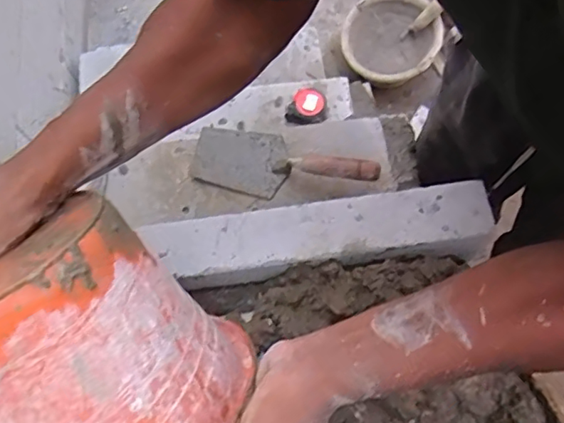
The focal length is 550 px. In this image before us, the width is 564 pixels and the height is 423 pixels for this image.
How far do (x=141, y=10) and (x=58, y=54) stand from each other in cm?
43.9

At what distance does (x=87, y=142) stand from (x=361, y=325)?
0.256 meters

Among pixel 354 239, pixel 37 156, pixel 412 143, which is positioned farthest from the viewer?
pixel 412 143

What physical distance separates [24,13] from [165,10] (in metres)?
1.007

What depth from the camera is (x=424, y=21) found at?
1506 mm

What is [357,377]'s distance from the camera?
39.3 centimetres

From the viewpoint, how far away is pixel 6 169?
0.421 meters

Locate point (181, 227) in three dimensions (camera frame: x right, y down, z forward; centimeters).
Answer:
(-13.0, 2.1, 71.5)

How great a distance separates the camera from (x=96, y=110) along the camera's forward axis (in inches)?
17.38

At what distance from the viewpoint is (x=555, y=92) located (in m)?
0.517

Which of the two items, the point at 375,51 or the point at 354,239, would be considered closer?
the point at 354,239

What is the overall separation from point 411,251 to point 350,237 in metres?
0.080

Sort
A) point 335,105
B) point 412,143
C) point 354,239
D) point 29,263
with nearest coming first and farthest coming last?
point 29,263 → point 354,239 → point 412,143 → point 335,105

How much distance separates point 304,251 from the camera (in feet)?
2.289

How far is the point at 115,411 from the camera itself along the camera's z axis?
1.197ft

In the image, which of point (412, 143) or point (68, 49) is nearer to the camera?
point (412, 143)

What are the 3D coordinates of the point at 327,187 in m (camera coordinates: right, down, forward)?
(0.073, -0.039, 0.893)

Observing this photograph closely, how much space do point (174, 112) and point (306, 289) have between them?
310 millimetres

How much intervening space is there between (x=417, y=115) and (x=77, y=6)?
97.4 cm

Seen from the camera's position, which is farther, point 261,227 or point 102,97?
point 261,227

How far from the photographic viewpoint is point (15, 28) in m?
1.259

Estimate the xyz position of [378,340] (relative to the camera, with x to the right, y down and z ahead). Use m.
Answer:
(0.070, 0.093, 0.400)

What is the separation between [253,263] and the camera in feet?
2.276
